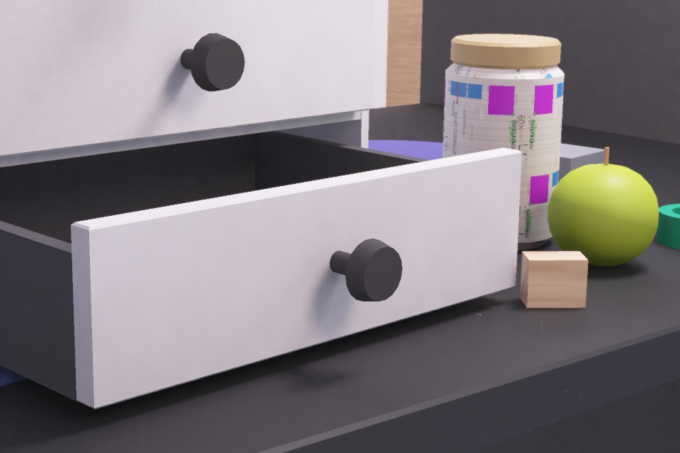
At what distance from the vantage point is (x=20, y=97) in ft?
1.888

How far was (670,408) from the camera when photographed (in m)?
1.222

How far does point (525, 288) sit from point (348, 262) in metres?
0.147

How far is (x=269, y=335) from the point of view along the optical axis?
1.839 feet

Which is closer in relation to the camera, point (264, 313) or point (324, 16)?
point (264, 313)

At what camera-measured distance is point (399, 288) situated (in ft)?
2.018

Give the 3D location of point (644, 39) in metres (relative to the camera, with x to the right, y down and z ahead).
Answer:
(0.275, -0.169, 1.188)

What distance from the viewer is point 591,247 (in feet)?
2.397

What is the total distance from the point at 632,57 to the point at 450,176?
62.6cm

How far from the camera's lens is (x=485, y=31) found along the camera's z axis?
4.383 feet

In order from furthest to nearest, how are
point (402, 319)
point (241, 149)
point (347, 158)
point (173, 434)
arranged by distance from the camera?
point (241, 149)
point (347, 158)
point (402, 319)
point (173, 434)

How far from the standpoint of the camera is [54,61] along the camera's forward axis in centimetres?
58.5

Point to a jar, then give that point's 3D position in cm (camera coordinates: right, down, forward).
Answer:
[509, 113], at (9.8, -6.5, 75.8)

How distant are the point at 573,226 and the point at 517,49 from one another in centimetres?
10.8

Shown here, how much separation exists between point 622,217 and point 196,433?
316 mm

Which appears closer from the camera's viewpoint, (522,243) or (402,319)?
(402,319)

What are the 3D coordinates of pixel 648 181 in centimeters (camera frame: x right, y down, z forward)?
(23.5, -3.4, 100.2)

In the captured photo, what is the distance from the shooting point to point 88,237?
48.7 cm
